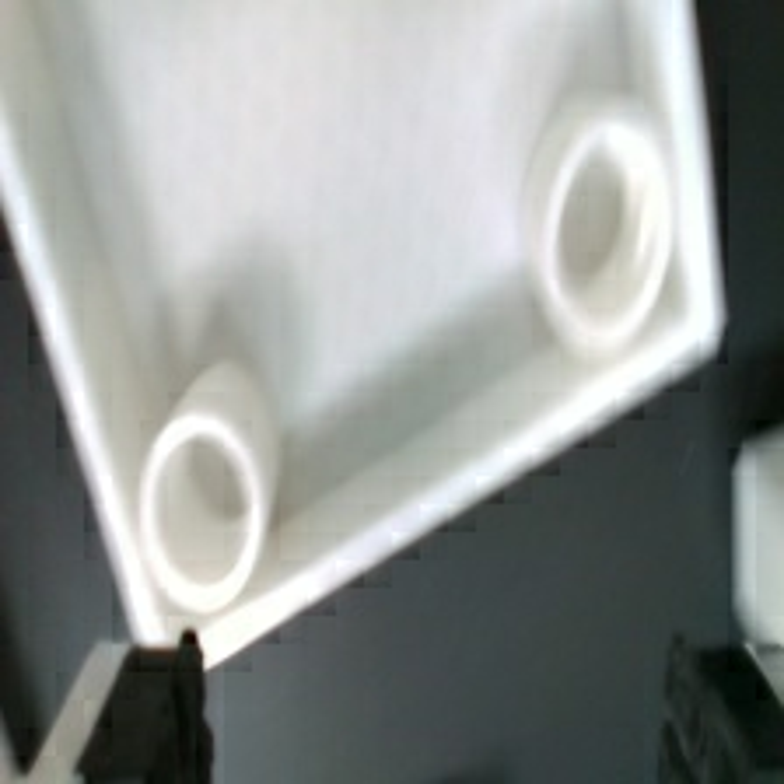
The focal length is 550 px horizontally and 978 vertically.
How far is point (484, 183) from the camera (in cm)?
16.5
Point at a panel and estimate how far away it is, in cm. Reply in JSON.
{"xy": [351, 246], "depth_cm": 16.8}
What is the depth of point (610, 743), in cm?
20.4
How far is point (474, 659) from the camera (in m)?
0.195
